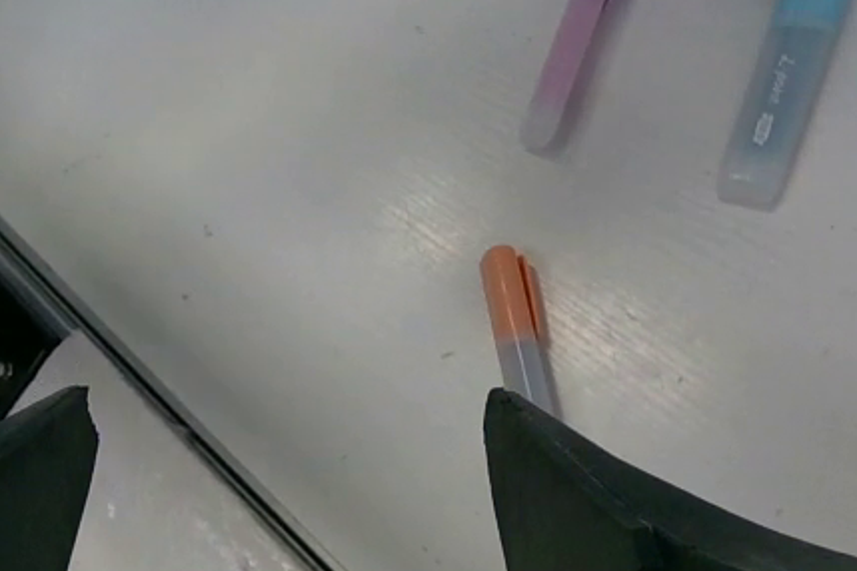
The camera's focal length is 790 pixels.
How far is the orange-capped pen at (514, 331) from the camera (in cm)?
33.4
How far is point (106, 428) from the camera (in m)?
0.442
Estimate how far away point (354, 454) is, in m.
0.375
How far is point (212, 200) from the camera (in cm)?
45.4
